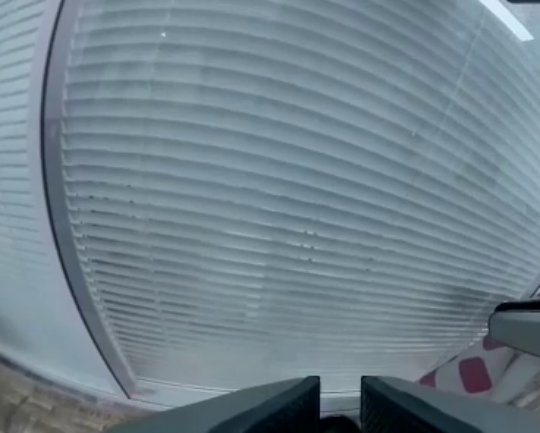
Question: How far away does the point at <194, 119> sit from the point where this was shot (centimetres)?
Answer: 28.2 cm

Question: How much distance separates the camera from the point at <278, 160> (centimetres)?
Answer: 29.6 cm

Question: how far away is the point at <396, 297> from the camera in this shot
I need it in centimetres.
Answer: 36.3 cm

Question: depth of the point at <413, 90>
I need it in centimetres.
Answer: 23.7 cm

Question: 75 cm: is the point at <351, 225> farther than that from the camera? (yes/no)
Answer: no

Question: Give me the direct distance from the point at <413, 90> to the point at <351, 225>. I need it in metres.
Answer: 0.207 m

